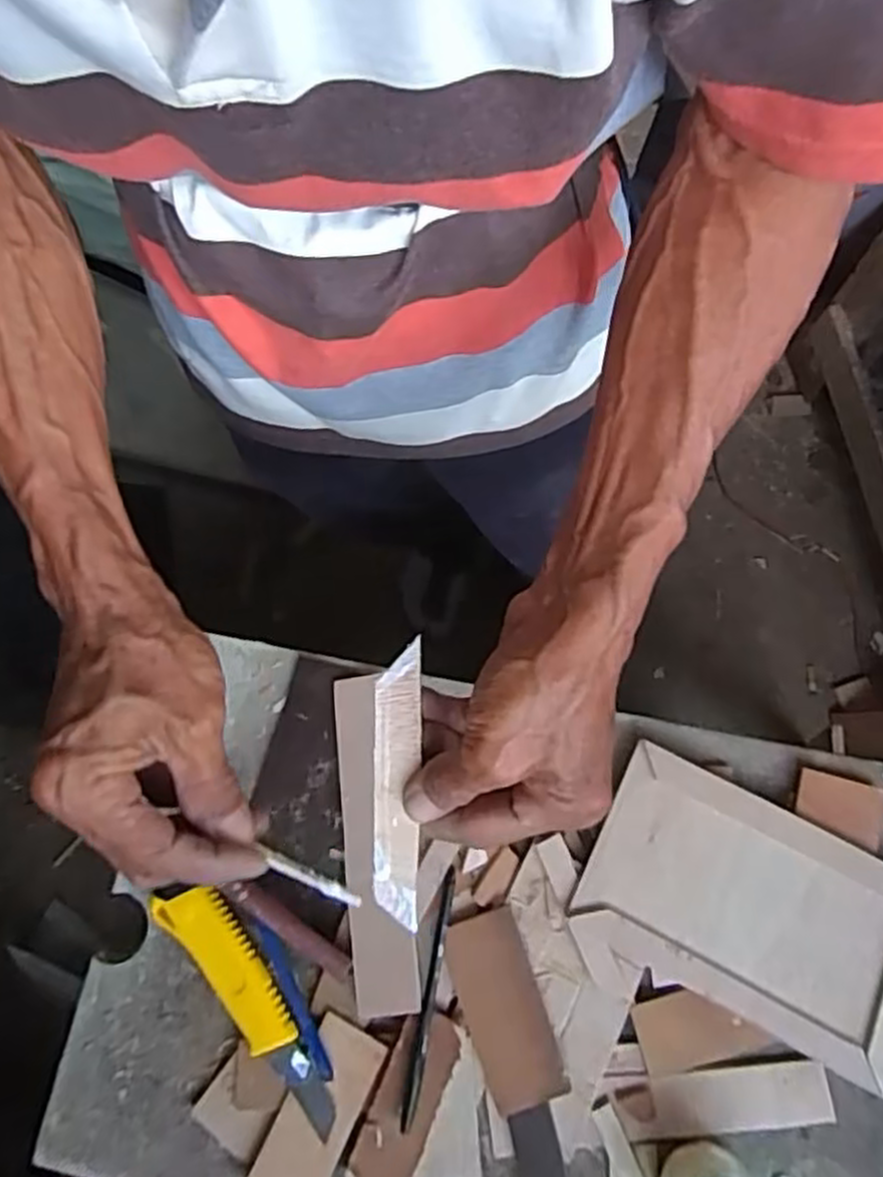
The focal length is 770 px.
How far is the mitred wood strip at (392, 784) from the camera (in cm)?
33.6
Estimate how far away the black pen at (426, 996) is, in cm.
50.5
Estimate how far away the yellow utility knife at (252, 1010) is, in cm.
51.0
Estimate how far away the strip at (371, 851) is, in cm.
54.1
